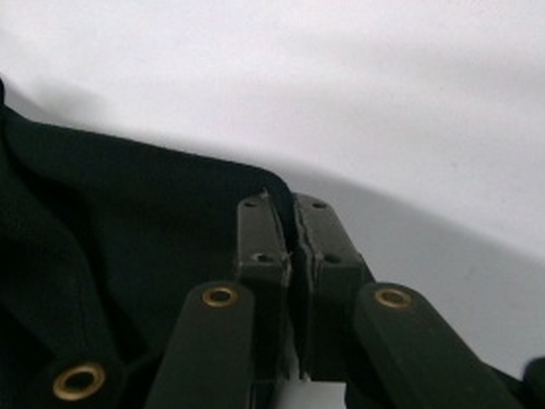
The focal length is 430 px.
Please report the distance between the lens and the spot at [132, 242]. (Unit: inches) Answer in JSON.
=> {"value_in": 5.4}
distance from camera to the spot at [329, 36] in inches? Answer in JSON.
=> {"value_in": 6.7}
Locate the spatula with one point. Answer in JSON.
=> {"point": null}
Locate the cloth with one point. Answer in JSON.
=> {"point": [65, 236]}
